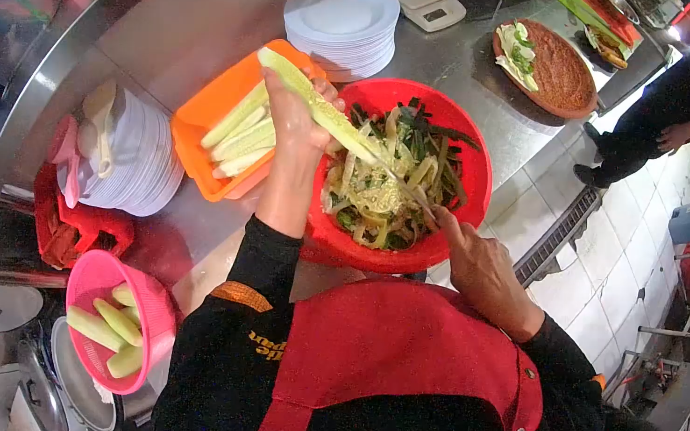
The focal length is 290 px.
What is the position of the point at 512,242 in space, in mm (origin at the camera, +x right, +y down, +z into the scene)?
(880, 139, 1330)

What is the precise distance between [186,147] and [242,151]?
0.117 m

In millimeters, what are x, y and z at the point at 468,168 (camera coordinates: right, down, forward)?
(203, -79, 442)

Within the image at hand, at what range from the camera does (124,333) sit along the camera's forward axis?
410mm

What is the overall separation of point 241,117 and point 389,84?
30.5cm

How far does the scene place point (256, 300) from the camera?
12.32 inches

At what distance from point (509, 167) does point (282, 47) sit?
52.6 cm

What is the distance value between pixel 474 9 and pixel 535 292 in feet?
4.443

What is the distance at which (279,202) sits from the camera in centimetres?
31.3

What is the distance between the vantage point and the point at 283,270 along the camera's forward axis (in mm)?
337

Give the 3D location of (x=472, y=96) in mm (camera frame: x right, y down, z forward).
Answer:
(289, -274, 572)

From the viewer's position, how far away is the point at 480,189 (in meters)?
0.408

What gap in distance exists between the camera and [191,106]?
19.41 inches

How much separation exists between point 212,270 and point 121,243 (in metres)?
0.262

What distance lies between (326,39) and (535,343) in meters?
0.598

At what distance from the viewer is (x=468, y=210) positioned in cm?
42.4

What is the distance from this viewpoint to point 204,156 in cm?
52.6

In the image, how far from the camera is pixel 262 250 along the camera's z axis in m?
0.332
